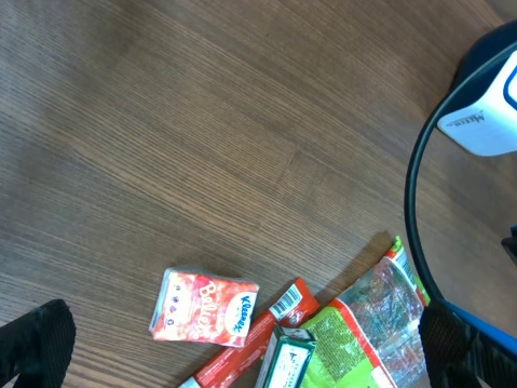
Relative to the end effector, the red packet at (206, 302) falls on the left.
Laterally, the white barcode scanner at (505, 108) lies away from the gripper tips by 25 centimeters to the right.
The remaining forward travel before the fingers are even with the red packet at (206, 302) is 13 centimeters.
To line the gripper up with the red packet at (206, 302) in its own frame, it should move 3 centimeters to the left and 11 centimeters down.
